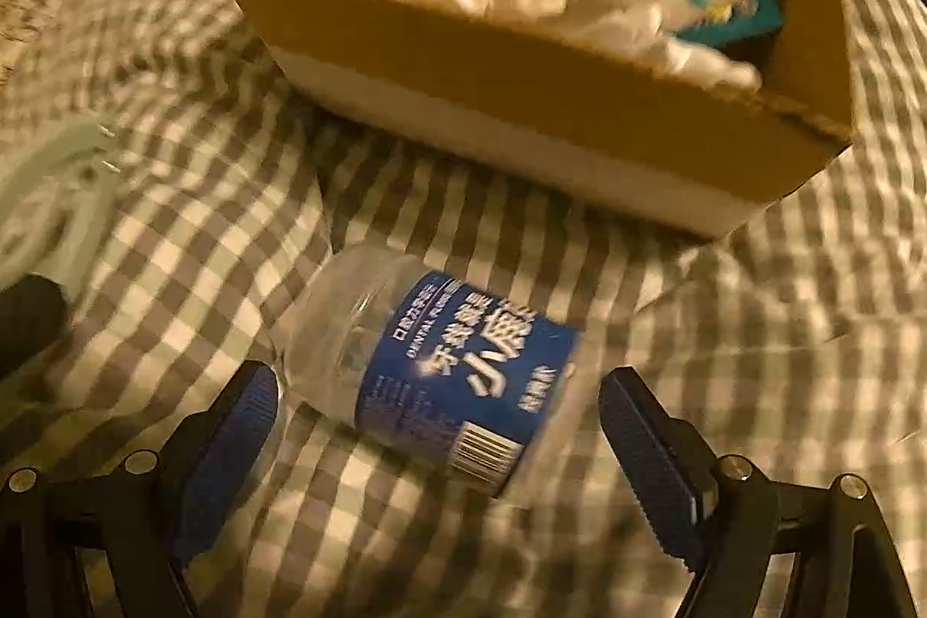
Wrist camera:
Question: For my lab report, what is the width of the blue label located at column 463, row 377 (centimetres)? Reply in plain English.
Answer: The blue label located at column 463, row 377 is approximately 4.9 cm in width.

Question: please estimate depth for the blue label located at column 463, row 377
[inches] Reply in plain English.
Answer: The blue label located at column 463, row 377 appears at a camera distance of 4.7 in.

